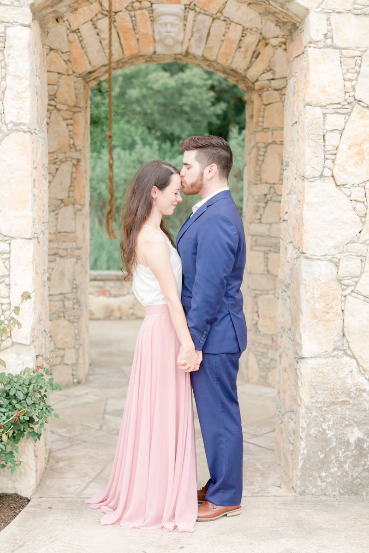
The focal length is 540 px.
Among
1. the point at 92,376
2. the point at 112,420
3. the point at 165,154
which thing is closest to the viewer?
the point at 112,420

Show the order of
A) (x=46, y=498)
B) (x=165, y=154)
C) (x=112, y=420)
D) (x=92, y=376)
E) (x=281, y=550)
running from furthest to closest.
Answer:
(x=165, y=154)
(x=92, y=376)
(x=112, y=420)
(x=46, y=498)
(x=281, y=550)

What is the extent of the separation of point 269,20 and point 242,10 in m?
1.52

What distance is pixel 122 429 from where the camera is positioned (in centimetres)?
267

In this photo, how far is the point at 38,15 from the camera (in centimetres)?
278

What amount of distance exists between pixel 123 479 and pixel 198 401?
0.51 meters

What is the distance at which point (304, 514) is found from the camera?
2.64 m

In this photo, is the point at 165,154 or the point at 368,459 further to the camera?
the point at 165,154

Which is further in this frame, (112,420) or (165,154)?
(165,154)

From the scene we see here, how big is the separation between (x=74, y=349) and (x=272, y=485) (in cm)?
260

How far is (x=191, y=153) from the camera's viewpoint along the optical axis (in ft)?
8.52

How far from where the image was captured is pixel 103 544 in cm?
236

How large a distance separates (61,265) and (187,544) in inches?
121

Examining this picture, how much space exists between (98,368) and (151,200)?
3.38 m

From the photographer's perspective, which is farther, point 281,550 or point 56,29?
point 56,29

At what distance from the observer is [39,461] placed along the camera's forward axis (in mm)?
2904

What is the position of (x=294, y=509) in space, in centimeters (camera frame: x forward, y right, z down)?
(268, 55, 117)

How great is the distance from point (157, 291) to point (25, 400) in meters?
0.84

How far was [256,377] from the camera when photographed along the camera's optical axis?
509cm

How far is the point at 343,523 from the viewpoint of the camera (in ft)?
8.34

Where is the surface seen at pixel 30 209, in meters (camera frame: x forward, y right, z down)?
(2.65, -0.76, -0.33)

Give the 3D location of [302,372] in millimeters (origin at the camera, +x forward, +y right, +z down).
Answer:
(2729, 600, 488)

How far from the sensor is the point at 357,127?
2662mm
